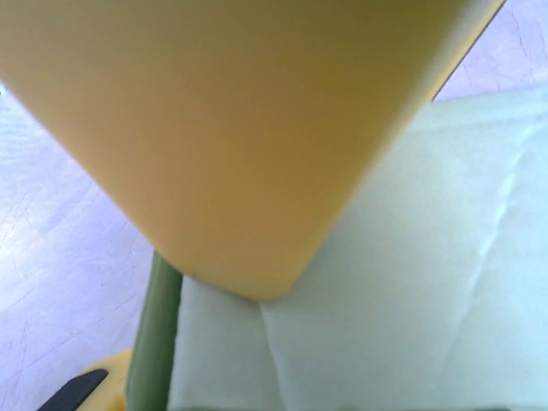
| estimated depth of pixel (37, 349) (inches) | 5.9 |
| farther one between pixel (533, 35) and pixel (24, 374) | pixel (533, 35) |
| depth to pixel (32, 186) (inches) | 8.9 |
